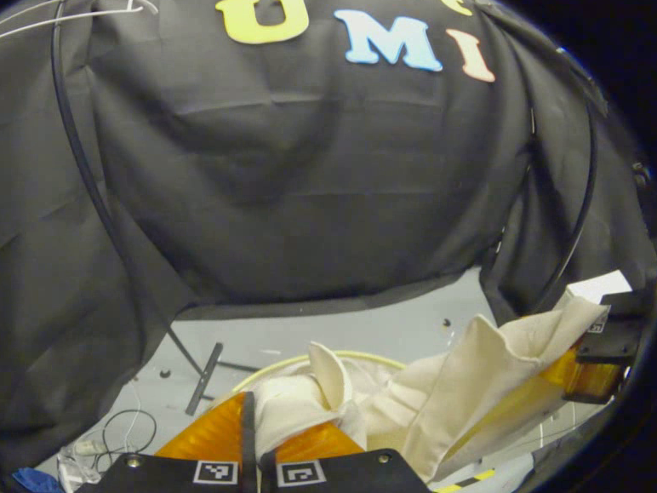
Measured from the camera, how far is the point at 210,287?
3.429ft

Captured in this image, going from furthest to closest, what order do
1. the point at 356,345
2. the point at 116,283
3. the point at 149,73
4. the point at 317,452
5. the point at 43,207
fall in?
the point at 356,345
the point at 116,283
the point at 149,73
the point at 43,207
the point at 317,452

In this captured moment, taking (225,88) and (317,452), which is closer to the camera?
(317,452)

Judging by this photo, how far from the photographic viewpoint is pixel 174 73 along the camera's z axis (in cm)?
57.2

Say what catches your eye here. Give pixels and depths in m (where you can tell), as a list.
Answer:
- cream cloth (452, 392)
- thin black rail (81, 163)
- hamper (273, 363)
- grey floor (324, 333): 1.040 m
- white hanger (52, 11)

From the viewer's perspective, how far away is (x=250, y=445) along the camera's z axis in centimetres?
8.1

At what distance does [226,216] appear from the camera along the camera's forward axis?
0.876 m

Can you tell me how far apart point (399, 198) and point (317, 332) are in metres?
0.652

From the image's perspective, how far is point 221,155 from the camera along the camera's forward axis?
2.493 feet

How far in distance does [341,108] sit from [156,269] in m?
0.958

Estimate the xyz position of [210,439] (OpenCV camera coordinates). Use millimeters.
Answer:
(-42, 92, 78)

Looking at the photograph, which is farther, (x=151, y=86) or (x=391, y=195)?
(x=391, y=195)

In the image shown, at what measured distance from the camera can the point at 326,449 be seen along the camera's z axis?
0.274 ft

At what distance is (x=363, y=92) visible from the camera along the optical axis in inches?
28.42

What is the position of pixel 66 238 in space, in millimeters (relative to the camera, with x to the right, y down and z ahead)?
(-746, -40, 519)

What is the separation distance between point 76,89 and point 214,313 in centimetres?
117.4

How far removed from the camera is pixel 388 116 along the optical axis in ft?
2.519

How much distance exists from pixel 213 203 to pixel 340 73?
0.645m
